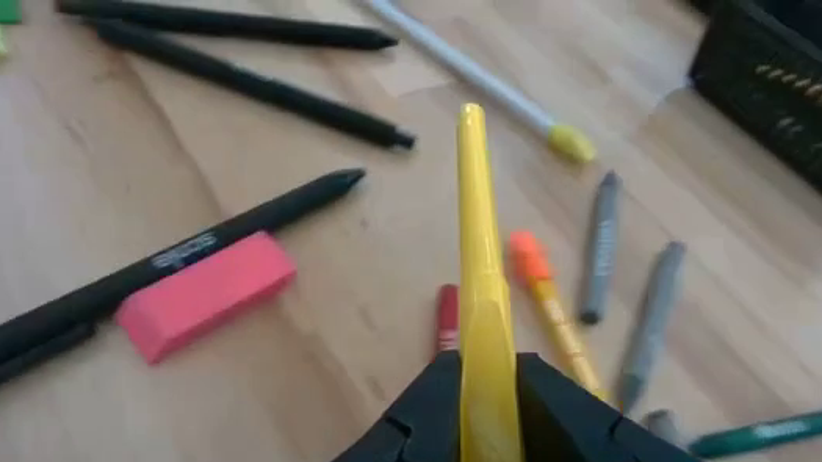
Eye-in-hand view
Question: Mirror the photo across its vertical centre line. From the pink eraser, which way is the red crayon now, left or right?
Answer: Left

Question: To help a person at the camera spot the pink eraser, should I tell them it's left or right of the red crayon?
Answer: Left

